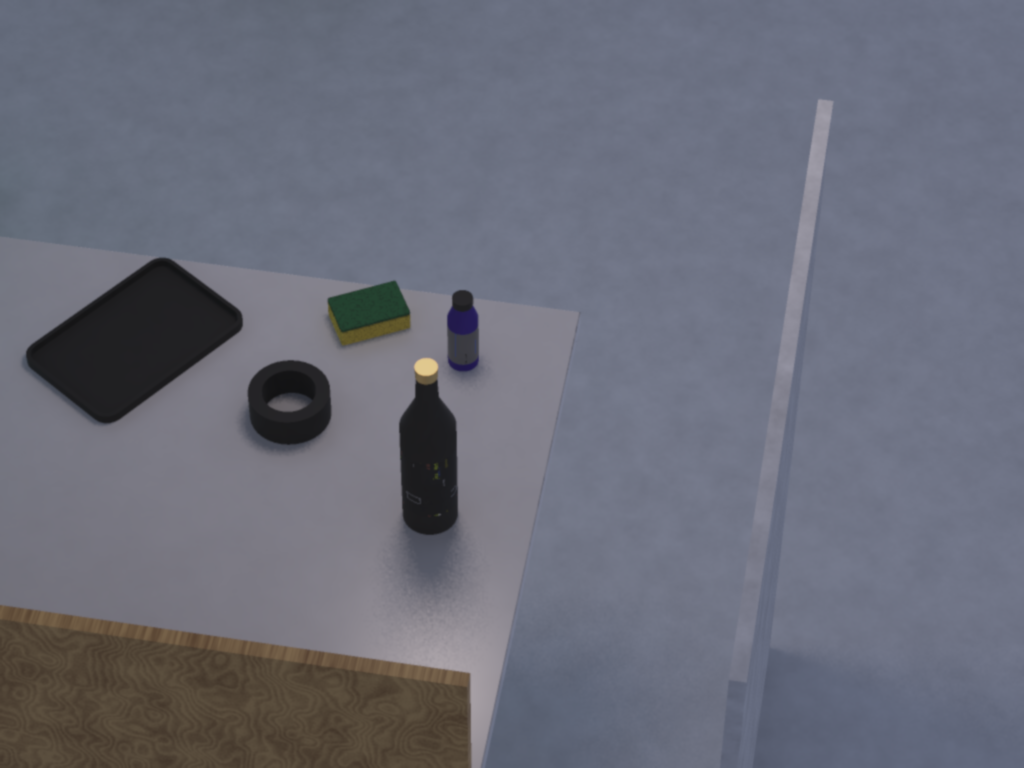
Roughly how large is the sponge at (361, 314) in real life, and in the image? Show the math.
True span ~ 11.0 cm
Edges: (332, 322), (406, 303)
Span in pixels = sqrt((406 - 332)**2 + (322 - 303)**2) = 76 px
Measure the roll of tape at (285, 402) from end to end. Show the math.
True span ~ 11.2 cm
Edges: (249, 405), (330, 399)
Span in pixels = sqrt((330 - 249)**2 + (405 - 399)**2) = 81 px
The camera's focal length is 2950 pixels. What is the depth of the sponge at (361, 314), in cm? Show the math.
Depth = focal length * true span / span in pixels = 2950 * 11.0 / 76 = 427.0 cm
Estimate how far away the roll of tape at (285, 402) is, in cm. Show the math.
Depth = focal length * true span / span in pixels = 2950 * 11.2 / 81 = 407.9 cm
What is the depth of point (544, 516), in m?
4.996
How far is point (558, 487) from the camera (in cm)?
503.8
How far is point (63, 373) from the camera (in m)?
4.189
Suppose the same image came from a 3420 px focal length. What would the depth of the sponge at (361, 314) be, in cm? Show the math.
Depth = focal length * true span / span in pixels = 3420 * 11.0 / 76 = 495.0 cm
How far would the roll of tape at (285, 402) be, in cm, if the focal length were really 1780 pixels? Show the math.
Depth = focal length * true span / span in pixels = 1780 * 11.2 / 81 = 246.1 cm
